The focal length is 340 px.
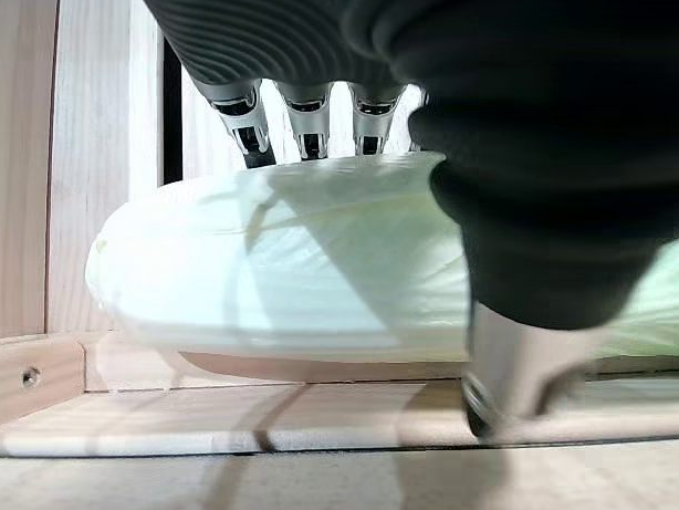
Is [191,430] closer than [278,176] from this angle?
Yes

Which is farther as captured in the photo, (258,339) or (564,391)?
(258,339)

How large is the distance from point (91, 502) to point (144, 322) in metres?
0.058

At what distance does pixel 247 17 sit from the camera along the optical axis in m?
0.067

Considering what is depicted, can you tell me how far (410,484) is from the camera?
6.8cm

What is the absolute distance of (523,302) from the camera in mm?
71

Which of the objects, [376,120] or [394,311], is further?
[376,120]

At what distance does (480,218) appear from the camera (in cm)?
6.4

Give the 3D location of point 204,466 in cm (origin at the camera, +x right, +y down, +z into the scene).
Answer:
(-3.1, 4.8, 7.8)

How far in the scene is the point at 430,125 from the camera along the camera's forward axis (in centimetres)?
6.2

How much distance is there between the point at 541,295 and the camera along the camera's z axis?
6.8 cm

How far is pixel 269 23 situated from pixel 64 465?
0.353ft

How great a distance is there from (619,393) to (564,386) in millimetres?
32

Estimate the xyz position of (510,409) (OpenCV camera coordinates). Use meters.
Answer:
(0.042, 0.038, 0.082)

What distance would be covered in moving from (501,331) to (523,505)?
3.4 centimetres

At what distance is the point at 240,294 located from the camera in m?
0.109

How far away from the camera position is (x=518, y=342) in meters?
0.078
